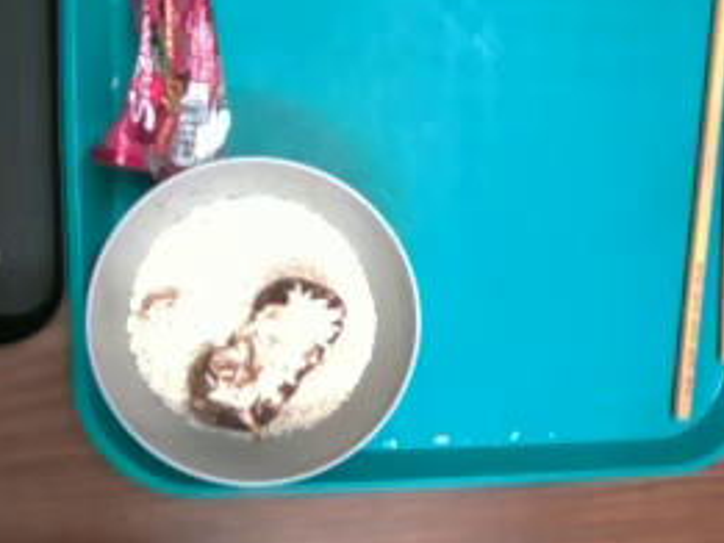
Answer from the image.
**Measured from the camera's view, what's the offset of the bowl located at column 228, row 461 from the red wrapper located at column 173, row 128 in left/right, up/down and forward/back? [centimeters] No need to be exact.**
Right 2 cm, down 12 cm, forward 2 cm.

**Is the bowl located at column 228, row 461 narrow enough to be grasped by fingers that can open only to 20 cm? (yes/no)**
Yes.

